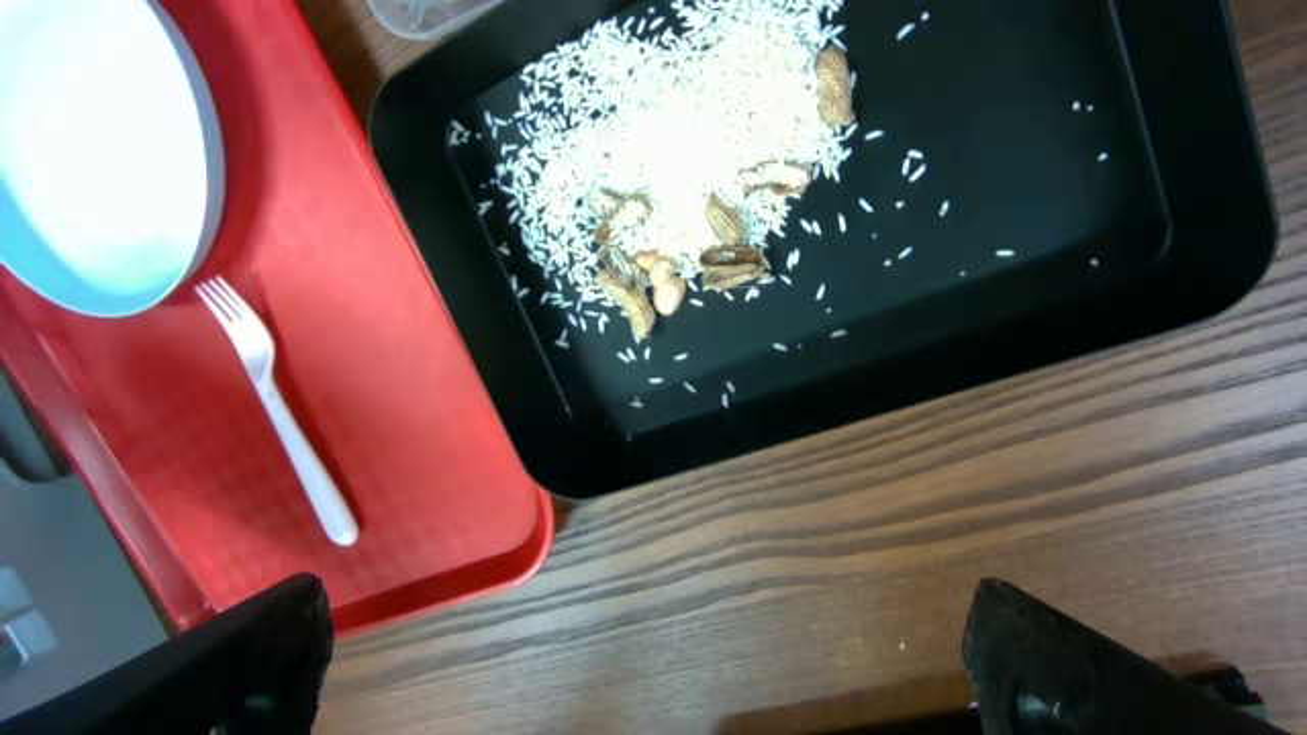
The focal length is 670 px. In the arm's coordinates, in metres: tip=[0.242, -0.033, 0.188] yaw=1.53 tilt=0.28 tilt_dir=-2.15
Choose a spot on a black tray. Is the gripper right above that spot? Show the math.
Black tray: at (1136, 231)
Spot straight below the gripper: (762, 321)
Error right in the image: about 0.129 m
Error up in the image: about 0.040 m
Image right, in the arm's axes = (cos(yaw), sin(yaw)) = (cos(1.53), sin(1.53)) = (0.041, 0.999)
Image up, in the arm's axes = (-sin(yaw), cos(yaw)) = (-0.999, 0.041)
Move = error right * image right + error up * image up = 0.129 * (0.041, 0.999) + 0.040 * (-0.999, 0.041) = (-0.035, 0.131) m
Target = tip + move = (0.242, -0.033) + (-0.035, 0.131) = (0.207, 0.098) m
Distance to move = sqrt((-0.035)^2 + 0.131^2) = 0.136 m
Lined up (within 0.02 m)? 0.136 >= 0.02, so no
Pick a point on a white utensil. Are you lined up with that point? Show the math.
White utensil: at (248, 329)
Spot straight below the gripper: (762, 321)
Error right in the image: about -0.266 m
Error up in the image: about -0.019 m
Image right, in the arm's axes = (cos(yaw), sin(yaw)) = (cos(1.53), sin(1.53)) = (0.041, 0.999)
Image up, in the arm's axes = (-sin(yaw), cos(yaw)) = (-0.999, 0.041)
Move = error right * image right + error up * image up = -0.266 * (0.041, 0.999) + (-0.019) * (-0.999, 0.041) = (0.008, -0.267) m
Target = tip + move = (0.242, -0.033) + (0.008, -0.267) = (0.250, -0.300) m
Distance to move = sqrt(0.008^2 + (-0.267)^2) = 0.267 m
Lined up (within 0.02 m)? 0.267 >= 0.02, so no
